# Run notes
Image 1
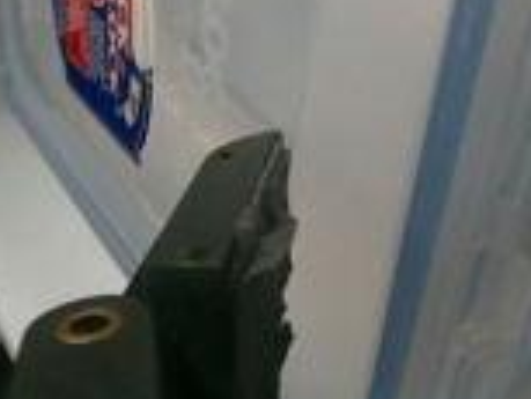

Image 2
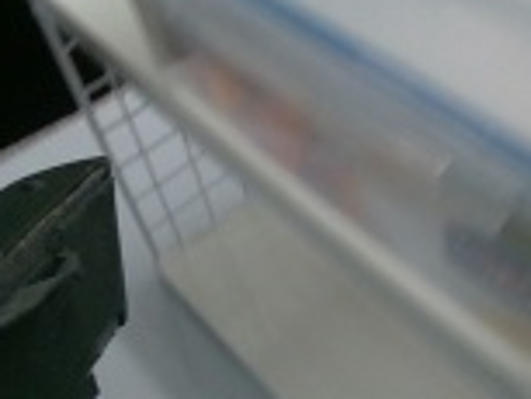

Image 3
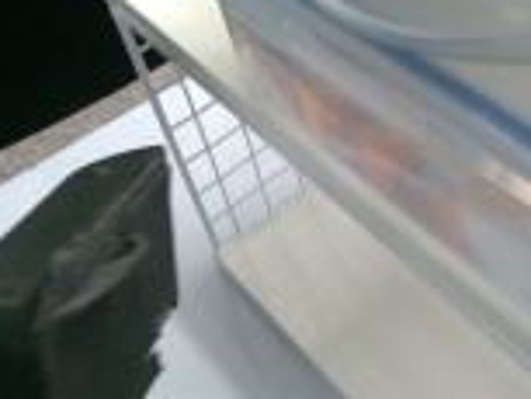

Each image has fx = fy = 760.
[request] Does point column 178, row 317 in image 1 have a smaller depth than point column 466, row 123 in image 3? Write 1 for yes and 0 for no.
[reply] 1
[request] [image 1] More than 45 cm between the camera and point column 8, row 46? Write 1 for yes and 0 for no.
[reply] 0
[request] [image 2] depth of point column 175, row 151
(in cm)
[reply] 54.5 cm
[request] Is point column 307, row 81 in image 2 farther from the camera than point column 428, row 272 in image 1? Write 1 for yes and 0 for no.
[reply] 1
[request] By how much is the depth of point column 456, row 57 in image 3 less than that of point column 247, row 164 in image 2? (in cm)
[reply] 5.8 cm
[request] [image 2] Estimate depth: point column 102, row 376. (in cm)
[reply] 43.4 cm
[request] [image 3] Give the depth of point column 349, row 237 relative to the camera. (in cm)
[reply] 45.6 cm
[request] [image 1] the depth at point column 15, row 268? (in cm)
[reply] 27.5 cm
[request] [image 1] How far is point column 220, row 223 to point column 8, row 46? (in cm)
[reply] 18.5 cm
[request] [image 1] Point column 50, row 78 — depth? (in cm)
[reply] 22.5 cm
